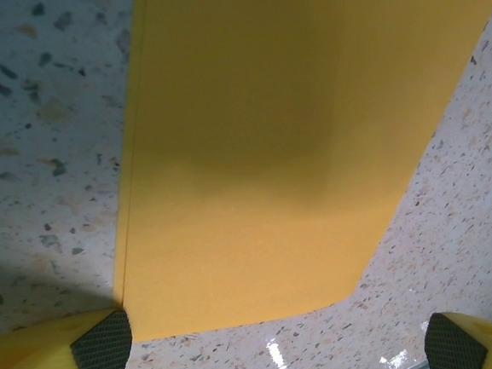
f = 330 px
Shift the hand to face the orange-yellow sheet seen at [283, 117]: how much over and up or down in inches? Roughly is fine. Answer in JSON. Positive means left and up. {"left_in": 0, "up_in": 2}
